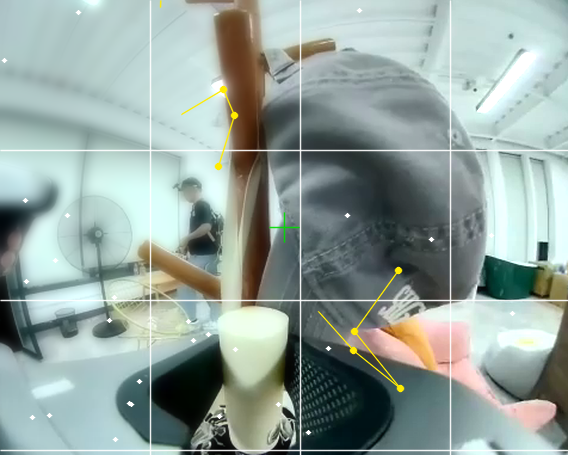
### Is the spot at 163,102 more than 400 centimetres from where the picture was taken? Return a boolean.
False

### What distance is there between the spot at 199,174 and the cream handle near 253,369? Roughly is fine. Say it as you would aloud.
Three hundred ninety-five centimetres

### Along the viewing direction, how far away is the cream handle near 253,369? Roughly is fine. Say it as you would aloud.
Seven centimetres

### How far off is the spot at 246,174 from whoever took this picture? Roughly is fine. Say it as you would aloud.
Twelve centimetres

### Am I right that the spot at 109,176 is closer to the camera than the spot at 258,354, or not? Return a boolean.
False

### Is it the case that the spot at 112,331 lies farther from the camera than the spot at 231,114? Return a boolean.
True

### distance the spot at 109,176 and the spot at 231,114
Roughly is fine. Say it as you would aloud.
Three hundred twelve centimetres

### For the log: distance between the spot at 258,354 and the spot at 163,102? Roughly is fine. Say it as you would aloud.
Three hundred fifteen centimetres

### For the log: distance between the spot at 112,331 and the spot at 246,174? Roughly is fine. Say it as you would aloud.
Two hundred eighteen centimetres

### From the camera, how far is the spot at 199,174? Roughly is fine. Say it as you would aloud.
Three hundred forty-three centimetres

